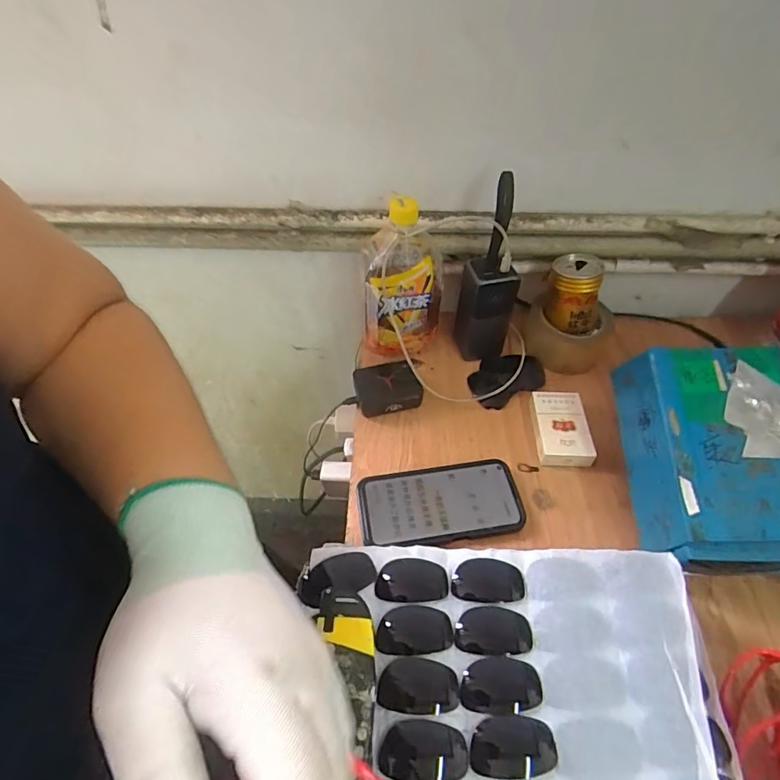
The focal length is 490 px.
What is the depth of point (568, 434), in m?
0.545
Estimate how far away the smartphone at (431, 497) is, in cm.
50.4
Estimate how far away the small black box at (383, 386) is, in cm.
58.5
